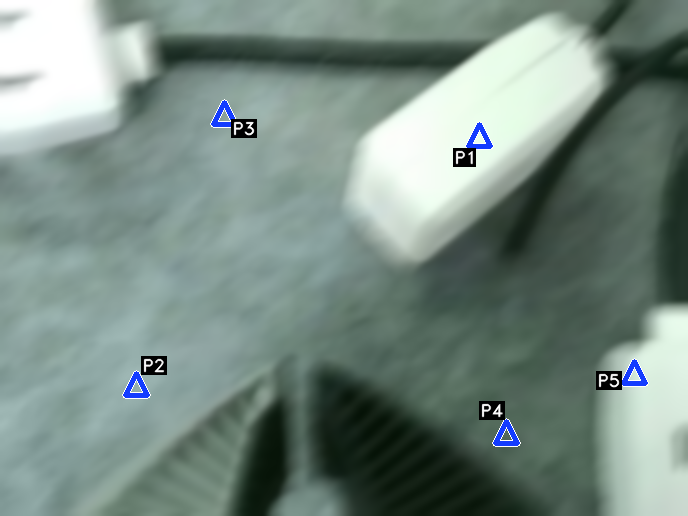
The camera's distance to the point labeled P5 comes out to 0.14 meters.
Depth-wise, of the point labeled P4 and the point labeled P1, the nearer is the point labeled P1.
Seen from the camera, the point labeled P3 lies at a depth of 0.16 meters.
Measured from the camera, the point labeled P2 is 0.15 meters away.
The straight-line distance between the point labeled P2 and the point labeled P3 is 0.06 meters.
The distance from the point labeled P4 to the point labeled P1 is 0.06 meters.
